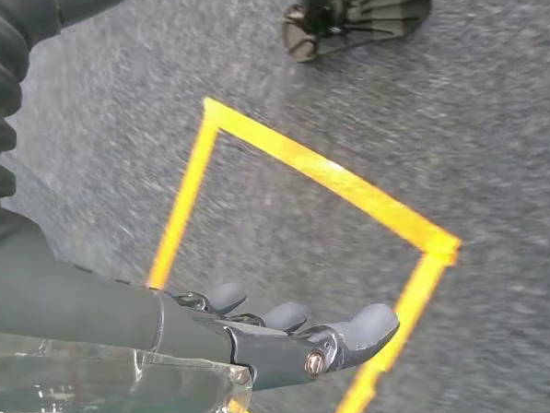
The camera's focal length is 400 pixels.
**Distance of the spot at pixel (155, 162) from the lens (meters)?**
0.611 m.

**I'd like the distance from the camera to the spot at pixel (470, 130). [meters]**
0.406 m.

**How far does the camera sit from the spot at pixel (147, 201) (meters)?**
0.620 m.

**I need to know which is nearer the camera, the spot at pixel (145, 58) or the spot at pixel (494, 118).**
The spot at pixel (494, 118).

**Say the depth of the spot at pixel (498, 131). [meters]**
0.393 m.

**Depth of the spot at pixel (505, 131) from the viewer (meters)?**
0.391 m.

